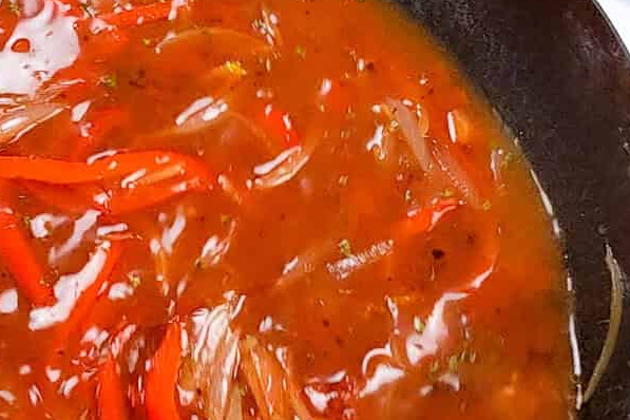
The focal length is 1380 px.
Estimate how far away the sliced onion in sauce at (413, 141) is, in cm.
47.7
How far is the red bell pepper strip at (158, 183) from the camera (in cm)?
45.3
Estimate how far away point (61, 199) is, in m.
0.448
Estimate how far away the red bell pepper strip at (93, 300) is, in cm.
44.2
